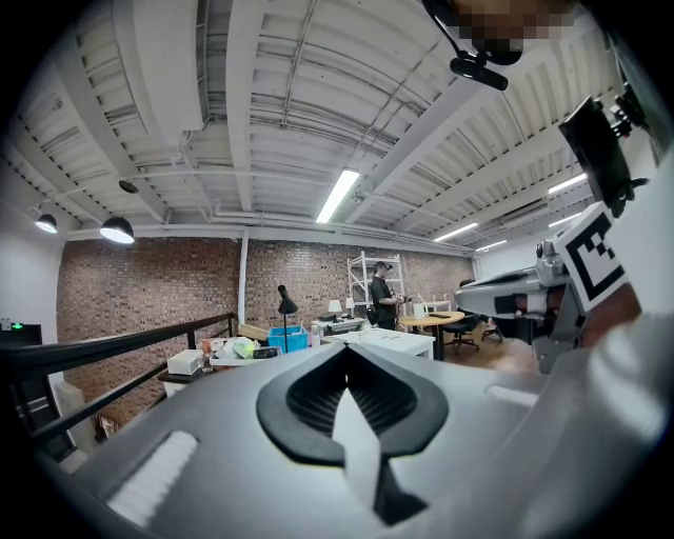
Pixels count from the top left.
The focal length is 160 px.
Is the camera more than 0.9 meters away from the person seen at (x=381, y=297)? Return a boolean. True
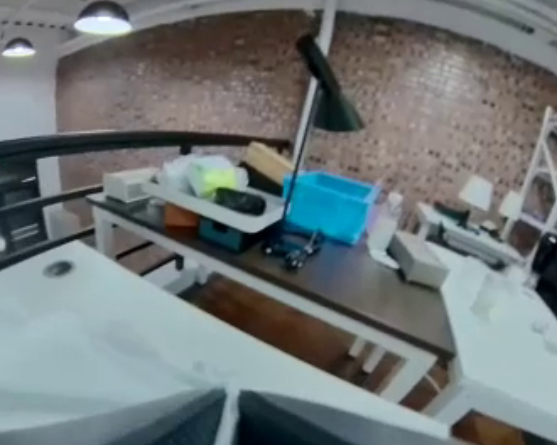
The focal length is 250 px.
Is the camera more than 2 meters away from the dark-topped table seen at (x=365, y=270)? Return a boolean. False
